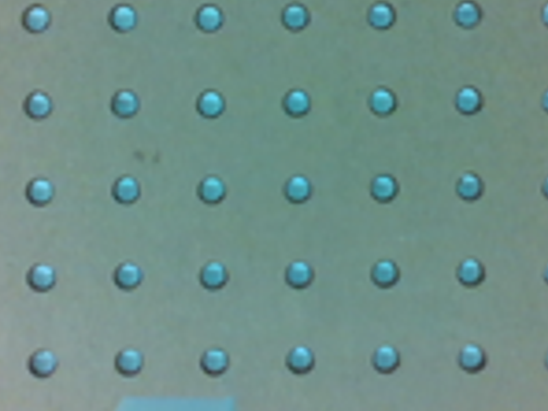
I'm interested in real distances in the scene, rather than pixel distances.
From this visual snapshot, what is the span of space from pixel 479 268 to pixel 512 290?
1.2cm

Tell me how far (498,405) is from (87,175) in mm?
139

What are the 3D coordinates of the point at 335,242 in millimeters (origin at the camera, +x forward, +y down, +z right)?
(337, 11, 18)

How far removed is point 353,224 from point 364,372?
1.73 inches

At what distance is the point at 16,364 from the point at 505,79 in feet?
0.544

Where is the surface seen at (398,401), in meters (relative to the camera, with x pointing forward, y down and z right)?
(0.340, 0.058, 0.037)

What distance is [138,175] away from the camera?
13.24 inches

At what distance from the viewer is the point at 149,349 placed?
1.116ft

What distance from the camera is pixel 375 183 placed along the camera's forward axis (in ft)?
1.104

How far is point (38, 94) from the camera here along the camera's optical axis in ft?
1.102

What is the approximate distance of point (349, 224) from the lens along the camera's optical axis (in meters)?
0.336

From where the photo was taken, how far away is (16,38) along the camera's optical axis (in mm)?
334

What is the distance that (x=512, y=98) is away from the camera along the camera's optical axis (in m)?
0.332

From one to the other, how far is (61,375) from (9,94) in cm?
8.4

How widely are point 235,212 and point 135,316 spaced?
0.140ft

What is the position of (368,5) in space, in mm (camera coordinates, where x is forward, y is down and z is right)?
(331, -59, 28)

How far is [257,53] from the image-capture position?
333 mm

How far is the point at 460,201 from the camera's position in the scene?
1.100 ft
